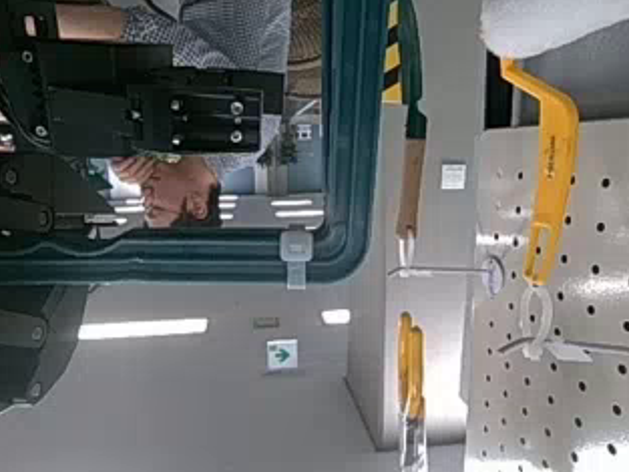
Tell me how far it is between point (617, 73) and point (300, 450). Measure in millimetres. Close to 2889 millimetres.
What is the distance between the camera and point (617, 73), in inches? Approximately 12.4 inches.
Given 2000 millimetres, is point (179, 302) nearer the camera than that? no
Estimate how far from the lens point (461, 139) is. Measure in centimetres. About 207.0 centimetres.
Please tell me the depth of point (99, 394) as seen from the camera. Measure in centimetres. It's 310.3 centimetres away.
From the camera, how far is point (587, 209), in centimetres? Point (587, 209) sits about 30.6 centimetres away.
